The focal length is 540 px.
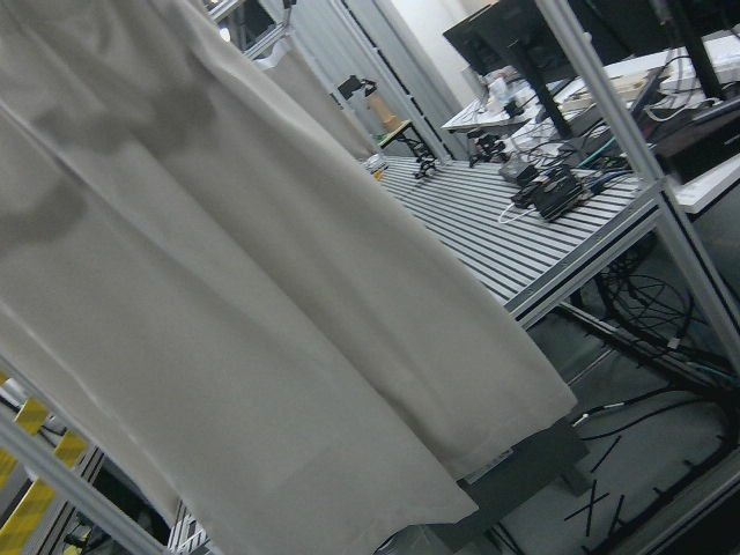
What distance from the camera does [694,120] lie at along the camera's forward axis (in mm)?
1047

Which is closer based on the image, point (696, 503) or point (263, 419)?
point (263, 419)

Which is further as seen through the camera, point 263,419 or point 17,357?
point 17,357

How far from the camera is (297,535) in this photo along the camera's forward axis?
97.4 cm

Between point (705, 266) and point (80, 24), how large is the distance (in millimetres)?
1124

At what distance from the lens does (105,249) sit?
852 millimetres

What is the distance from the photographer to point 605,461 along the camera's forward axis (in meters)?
1.44

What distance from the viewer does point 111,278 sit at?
86.0 cm

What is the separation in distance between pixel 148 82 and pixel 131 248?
0.833 ft

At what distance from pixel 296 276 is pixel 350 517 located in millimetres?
462

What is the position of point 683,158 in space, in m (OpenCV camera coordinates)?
(0.594, -0.229, 1.012)

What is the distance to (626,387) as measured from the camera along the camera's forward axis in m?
1.58

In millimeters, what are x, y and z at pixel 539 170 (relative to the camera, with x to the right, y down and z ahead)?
(429, -277, 1361)

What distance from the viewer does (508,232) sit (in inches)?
46.61

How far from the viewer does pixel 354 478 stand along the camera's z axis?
0.97 metres

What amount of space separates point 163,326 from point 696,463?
1238mm

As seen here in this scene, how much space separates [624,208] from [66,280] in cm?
94.6

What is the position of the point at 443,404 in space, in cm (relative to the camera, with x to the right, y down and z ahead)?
(13.0, 22.1, 95.5)

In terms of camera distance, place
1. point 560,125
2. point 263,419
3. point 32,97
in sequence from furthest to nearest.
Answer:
1. point 560,125
2. point 263,419
3. point 32,97

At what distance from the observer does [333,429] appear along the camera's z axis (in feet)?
3.08

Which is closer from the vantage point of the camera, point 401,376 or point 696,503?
point 401,376

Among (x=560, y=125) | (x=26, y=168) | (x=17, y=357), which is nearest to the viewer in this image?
(x=26, y=168)

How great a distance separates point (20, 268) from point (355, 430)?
588 mm
